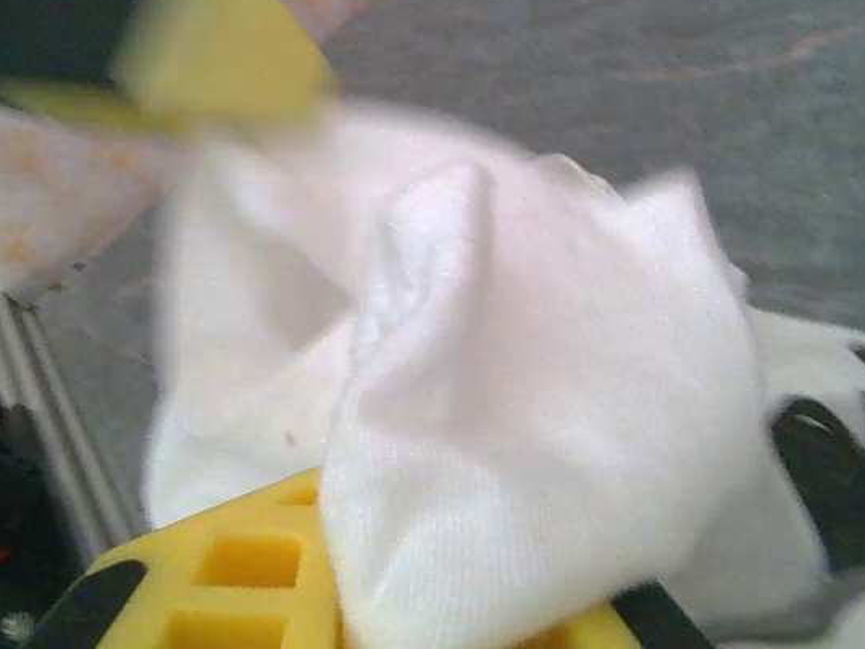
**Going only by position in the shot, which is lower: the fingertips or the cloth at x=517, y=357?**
the fingertips

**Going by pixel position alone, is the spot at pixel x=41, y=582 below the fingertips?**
yes

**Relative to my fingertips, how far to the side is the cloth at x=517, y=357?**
right: 1.8 cm

